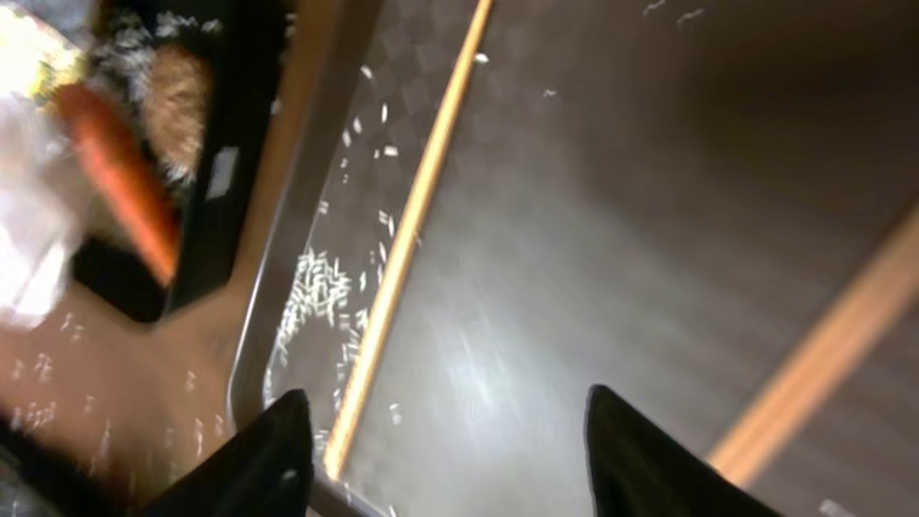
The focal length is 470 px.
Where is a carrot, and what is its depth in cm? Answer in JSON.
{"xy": [117, 167], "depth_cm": 24.8}
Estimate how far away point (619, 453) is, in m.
0.08
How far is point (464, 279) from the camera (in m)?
0.21
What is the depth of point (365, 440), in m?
0.24
